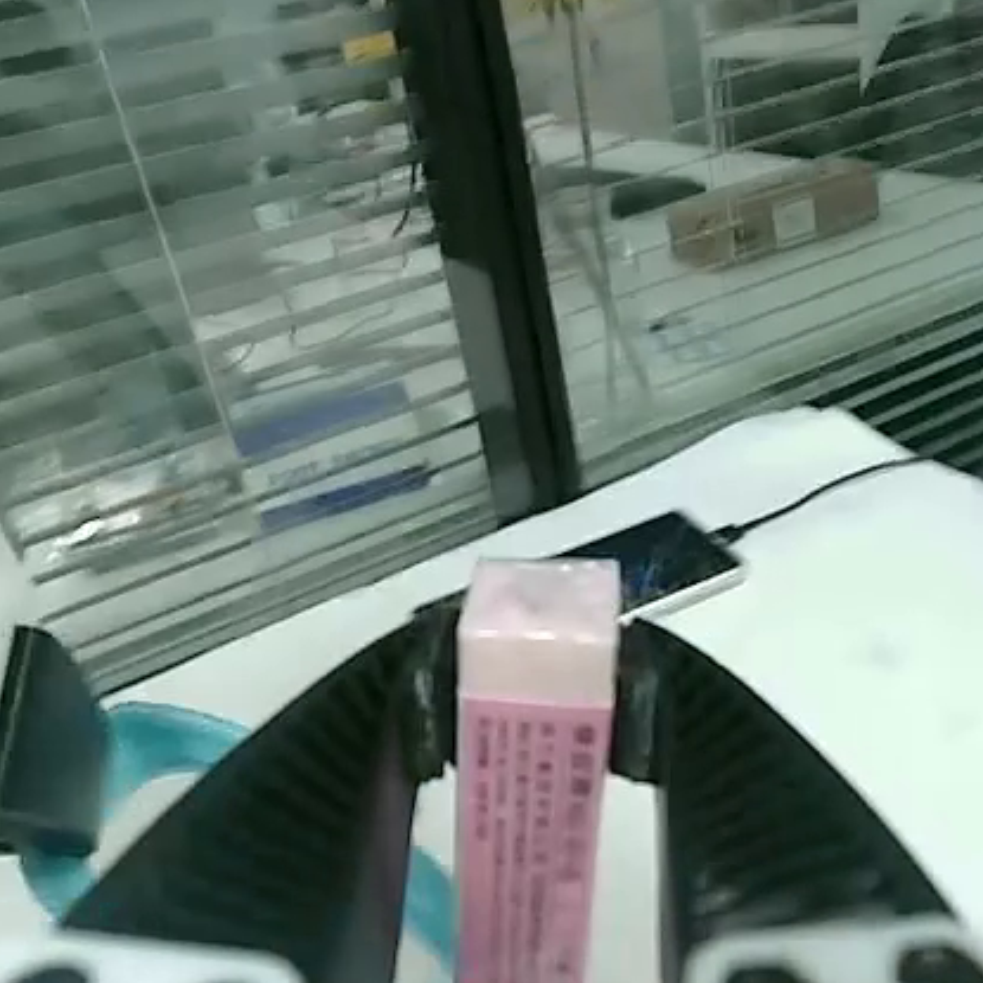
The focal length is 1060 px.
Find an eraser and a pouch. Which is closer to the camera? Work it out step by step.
Eraser: pixel (536, 844), depth: about 13.3 cm
Pouch: pixel (155, 752), depth: about 20.4 cm
Depths: 13.3 < 20.4
Answer: eraser
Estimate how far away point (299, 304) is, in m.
0.645
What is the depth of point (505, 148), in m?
0.629
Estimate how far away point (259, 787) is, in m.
0.100
